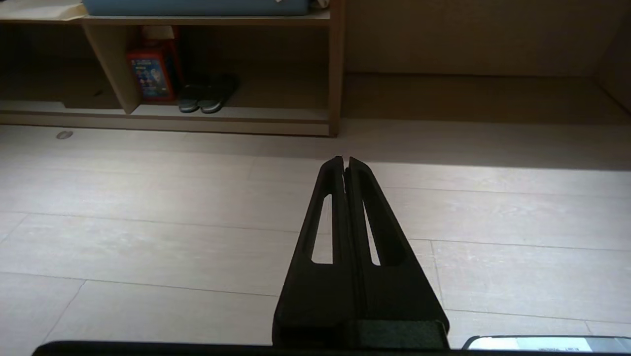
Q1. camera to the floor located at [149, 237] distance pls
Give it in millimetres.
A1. roughly 908 millimetres

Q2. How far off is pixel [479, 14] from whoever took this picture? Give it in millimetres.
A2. roughly 1341 millimetres

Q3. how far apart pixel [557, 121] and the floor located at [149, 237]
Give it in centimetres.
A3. roughly 151.6 centimetres

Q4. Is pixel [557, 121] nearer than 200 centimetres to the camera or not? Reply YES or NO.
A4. YES

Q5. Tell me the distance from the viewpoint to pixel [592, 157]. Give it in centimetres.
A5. roughly 110.7 centimetres

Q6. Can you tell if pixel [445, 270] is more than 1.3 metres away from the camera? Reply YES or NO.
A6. NO

